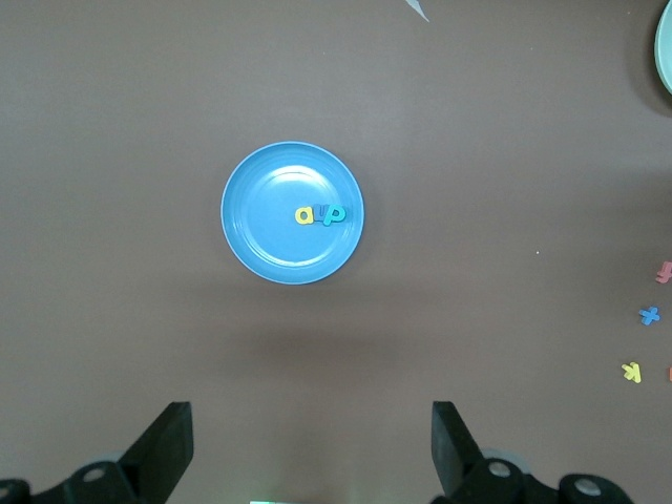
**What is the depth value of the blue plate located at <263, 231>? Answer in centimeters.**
Roughly 58.2cm.

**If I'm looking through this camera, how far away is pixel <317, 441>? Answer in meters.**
About 0.645m.

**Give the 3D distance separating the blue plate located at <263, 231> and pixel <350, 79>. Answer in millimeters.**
Best guess: 244mm.

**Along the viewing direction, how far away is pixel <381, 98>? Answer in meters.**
About 0.564m.

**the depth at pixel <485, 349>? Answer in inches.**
I'd estimate 24.7in.

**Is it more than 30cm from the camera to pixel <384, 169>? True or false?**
true

